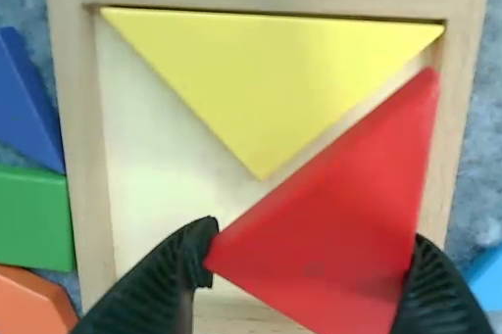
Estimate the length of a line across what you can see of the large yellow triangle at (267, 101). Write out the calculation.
Actual size ~ 4.9 cm
Endpoints: (264, 178), (272, 16)
Apparent size = sqrt((272 - 264)**2 + (178 - 16)**2) = 162 px
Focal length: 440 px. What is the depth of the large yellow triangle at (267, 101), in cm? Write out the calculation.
Distance from the camera = focal length * actual size / apparent size = 440 * 4.9 / 162 = 13.3 cm
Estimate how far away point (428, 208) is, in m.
0.14
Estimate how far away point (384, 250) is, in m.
0.10
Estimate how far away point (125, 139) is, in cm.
14.7
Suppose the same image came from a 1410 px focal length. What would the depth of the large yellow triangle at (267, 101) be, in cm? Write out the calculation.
Distance from the camera = focal length * actual size / apparent size = 1410 * 4.9 / 162 = 42.6 cm
